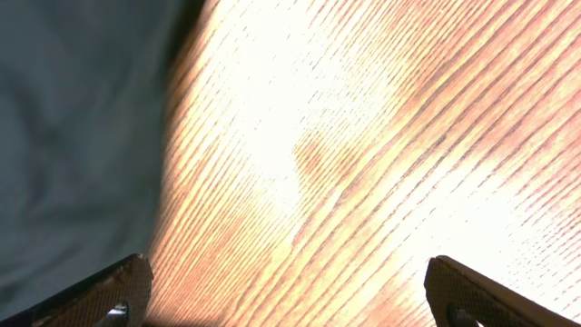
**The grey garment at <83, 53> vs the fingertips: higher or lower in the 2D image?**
Higher.

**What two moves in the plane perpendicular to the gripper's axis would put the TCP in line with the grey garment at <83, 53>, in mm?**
Left: 162 mm, up: 54 mm.

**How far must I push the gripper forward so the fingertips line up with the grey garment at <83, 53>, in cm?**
~17.3 cm.

